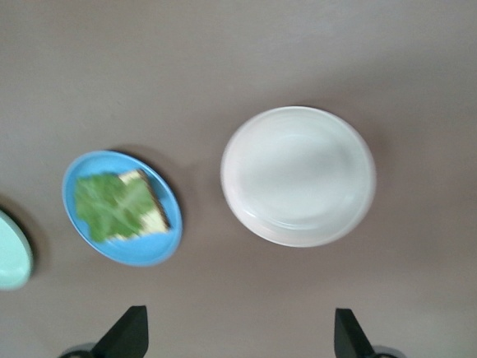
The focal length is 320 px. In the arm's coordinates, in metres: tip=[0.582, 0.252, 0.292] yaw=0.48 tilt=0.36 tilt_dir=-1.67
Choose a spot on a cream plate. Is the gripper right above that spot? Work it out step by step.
Cream plate: at (298, 177)
Spot straight below the gripper: (297, 157)
Gap right in the picture ≈ 0.002 m
Gap up in the picture ≈ -0.027 m
Picture right, in the arm's axes = (cos(yaw), sin(yaw)) = (cos(0.48), sin(0.48)) = (0.887, 0.462)
Picture up, in the arm's axes = (-sin(yaw), cos(yaw)) = (-0.462, 0.887)
Move = gap right · picture right + gap up · picture up = 0.002 · (0.887, 0.462) + (-0.027) · (-0.462, 0.887) = (0.014, -0.023) m
Goal = tip + move = (0.582, 0.252) + (0.014, -0.023) = (0.596, 0.229) m
Distance to move = √(0.014² + (-0.023)²) = 0.027 m
Lined up (within 0.02 m)? 0.027 ≥ 0.02, so no
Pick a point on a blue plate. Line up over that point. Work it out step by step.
Blue plate: at (122, 250)
Spot straight below the gripper: (297, 157)
Gap right in the picture ≈ -0.286 m
Gap up in the picture ≈ -0.168 m
Picture right, in the arm's axes = (cos(yaw), sin(yaw)) = (cos(0.48), sin(0.48)) = (0.887, 0.462)
Picture up, in the arm's axes = (-sin(yaw), cos(yaw)) = (-0.462, 0.887)
Move = gap right · picture right + gap up · picture up = -0.286 · (0.887, 0.462) + (-0.168) · (-0.462, 0.887) = (-0.176, -0.281) m
Goal = tip + move = (0.582, 0.252) + (-0.176, -0.281) = (0.406, -0.029) m
Distance to move = √((-0.176)² + (-0.281)²) = 0.332 m
Lined up to begin with (within 0.02 m)? 0.332 ≥ 0.02, so no
